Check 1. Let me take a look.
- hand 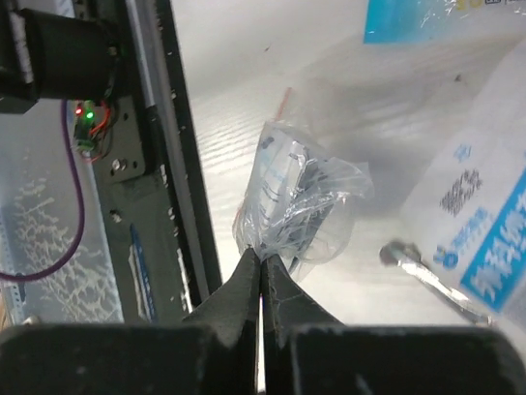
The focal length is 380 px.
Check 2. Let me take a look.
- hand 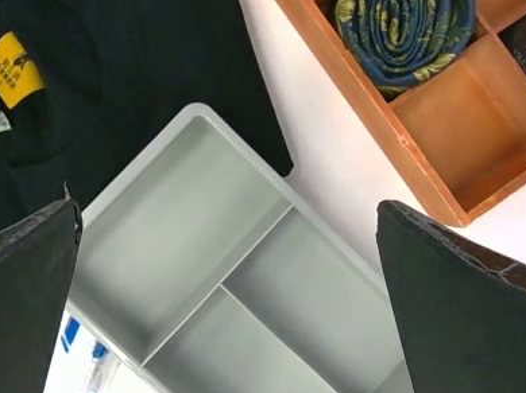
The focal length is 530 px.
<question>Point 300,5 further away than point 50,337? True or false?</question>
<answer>True.</answer>
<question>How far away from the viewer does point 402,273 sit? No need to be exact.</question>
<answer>132mm.</answer>
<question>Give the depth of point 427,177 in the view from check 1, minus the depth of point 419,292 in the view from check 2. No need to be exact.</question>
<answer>34mm.</answer>
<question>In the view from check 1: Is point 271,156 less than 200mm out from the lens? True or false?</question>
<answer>True.</answer>
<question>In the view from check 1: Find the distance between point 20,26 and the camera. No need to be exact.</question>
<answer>255mm.</answer>
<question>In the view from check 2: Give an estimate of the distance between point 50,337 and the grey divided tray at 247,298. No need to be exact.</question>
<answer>243mm.</answer>
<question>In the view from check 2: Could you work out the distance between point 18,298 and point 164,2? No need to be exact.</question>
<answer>278mm.</answer>
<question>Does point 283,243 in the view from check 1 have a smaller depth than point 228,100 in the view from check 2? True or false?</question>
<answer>True.</answer>
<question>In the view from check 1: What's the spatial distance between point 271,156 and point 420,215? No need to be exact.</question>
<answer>67mm.</answer>
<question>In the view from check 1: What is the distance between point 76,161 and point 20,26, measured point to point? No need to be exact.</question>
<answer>168mm.</answer>
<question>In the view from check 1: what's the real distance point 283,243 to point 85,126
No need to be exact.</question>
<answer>280mm.</answer>
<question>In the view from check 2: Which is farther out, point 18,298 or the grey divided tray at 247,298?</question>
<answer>The grey divided tray at 247,298.</answer>
